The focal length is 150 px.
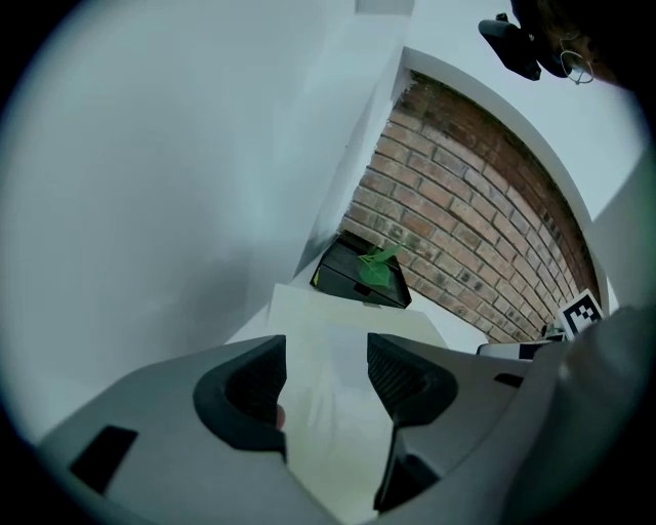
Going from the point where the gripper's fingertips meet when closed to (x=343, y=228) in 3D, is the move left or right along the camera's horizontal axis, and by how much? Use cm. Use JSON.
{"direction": "right", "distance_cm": 4.8}

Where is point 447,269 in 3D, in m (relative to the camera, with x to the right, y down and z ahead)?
(0.448, 0.029, 0.500)

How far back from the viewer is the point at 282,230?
0.911 ft

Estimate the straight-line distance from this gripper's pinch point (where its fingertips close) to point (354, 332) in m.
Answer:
0.102

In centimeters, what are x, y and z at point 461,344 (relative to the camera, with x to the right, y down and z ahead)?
(45.1, 28.0, 39.1)

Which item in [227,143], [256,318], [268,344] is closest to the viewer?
[268,344]

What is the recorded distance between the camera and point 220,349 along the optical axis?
6.0cm

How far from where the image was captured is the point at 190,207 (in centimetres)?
11.4

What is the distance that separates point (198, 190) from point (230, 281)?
5.71 inches

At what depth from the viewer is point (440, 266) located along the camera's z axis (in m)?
0.505

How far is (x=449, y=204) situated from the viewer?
43.1 centimetres

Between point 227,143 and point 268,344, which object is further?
point 227,143

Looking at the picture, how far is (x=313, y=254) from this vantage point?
49.1 centimetres

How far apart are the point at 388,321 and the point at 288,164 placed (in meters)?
0.295

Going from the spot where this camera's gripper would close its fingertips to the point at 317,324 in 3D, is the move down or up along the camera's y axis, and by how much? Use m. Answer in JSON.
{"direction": "down", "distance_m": 0.027}

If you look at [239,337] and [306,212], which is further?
[306,212]

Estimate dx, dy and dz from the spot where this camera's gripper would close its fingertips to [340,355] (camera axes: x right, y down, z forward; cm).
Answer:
(0.6, 5.6, 5.4)

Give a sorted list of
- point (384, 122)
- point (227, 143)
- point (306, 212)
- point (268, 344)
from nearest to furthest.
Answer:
point (268, 344), point (227, 143), point (306, 212), point (384, 122)

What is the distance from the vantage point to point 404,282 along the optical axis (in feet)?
1.198

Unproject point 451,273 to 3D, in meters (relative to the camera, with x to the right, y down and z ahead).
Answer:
(0.469, 0.045, 0.499)

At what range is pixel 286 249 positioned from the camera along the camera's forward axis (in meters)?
0.331

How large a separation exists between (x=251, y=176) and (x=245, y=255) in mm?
117

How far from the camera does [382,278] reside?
0.977 ft

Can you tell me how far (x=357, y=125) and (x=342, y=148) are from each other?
0.233ft

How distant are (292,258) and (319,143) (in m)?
0.261

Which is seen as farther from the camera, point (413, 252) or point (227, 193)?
point (413, 252)

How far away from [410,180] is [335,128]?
33.7 centimetres
